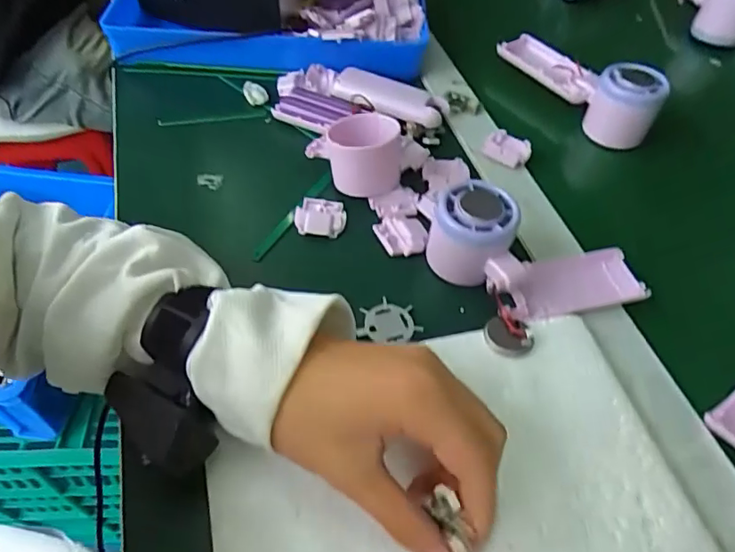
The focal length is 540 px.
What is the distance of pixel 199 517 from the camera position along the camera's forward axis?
296 mm

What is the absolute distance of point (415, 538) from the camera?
0.243 meters

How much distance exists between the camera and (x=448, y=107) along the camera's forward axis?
506mm

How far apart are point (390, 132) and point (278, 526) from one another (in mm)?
272

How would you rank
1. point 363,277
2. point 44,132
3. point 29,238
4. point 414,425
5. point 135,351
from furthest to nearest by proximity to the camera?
point 44,132
point 363,277
point 29,238
point 135,351
point 414,425

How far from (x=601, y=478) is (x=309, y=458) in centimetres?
16.5

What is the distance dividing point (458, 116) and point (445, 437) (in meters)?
0.365

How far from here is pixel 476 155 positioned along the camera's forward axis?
0.476m

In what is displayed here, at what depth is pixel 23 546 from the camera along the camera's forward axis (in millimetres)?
487

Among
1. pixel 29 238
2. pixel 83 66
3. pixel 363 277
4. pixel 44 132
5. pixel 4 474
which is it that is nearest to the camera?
pixel 29 238

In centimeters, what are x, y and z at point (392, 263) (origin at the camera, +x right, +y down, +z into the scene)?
(1.8, -0.9, 39.8)

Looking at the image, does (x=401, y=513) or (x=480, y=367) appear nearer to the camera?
(x=401, y=513)

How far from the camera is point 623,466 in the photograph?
11.94 inches

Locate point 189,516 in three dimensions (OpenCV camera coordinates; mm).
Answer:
(-99, 134, 295)

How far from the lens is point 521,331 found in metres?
0.347

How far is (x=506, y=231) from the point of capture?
362mm

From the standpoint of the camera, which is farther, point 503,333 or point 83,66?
point 83,66

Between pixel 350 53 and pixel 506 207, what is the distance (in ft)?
0.770

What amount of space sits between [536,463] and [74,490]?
65.9cm

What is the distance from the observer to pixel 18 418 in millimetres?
601

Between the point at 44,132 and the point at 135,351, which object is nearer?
the point at 135,351

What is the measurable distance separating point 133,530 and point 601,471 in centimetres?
26.0

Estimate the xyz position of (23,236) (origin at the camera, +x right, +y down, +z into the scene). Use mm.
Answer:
(-205, -24, 311)
